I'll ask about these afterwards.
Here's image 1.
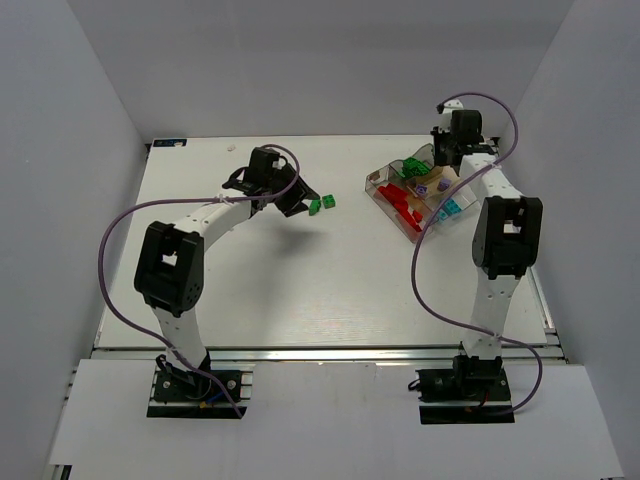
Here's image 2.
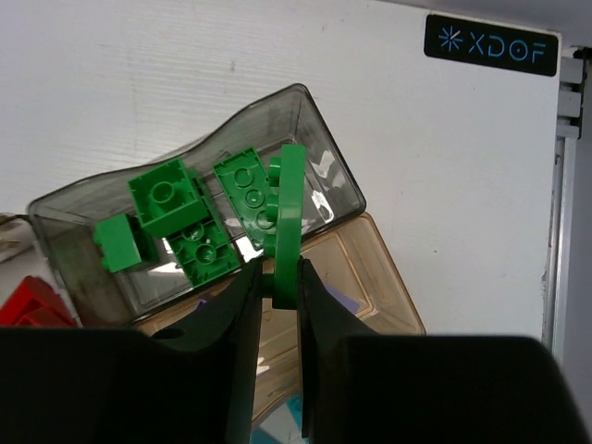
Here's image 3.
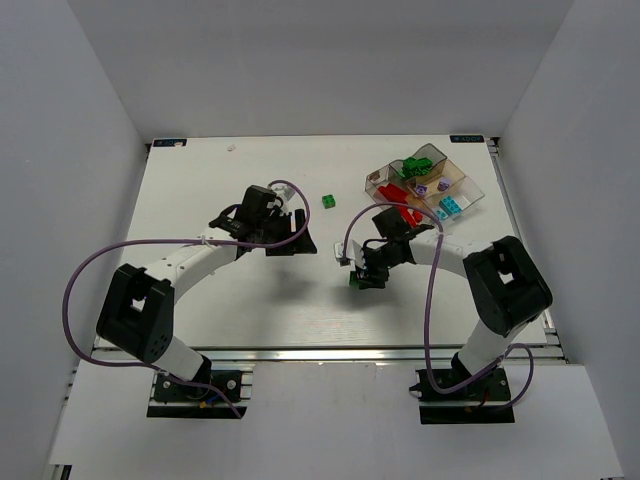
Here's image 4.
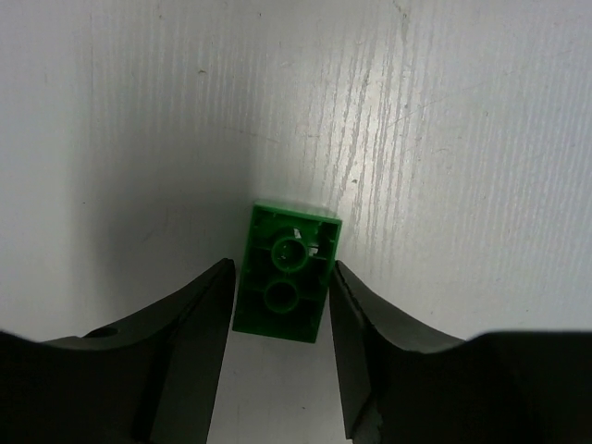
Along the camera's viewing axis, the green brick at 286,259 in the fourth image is 13.1 cm out.
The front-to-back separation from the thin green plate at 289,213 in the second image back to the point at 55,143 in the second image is 10.4 cm.
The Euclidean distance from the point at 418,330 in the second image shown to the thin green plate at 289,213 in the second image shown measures 10.9 cm.
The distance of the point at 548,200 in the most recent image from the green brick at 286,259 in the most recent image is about 11.3 cm.
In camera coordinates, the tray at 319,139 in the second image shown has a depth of 20.9 cm.
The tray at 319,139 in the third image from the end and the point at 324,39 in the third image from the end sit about 10.4 cm from each other.
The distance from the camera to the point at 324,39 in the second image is 26.5 cm.
